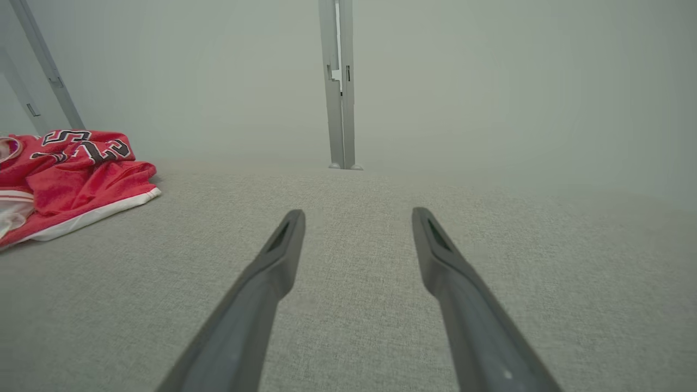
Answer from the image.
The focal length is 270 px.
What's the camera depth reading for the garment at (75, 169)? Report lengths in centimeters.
37.7
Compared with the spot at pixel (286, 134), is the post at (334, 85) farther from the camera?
no
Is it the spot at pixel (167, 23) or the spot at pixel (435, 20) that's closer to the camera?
spot at pixel (435, 20)
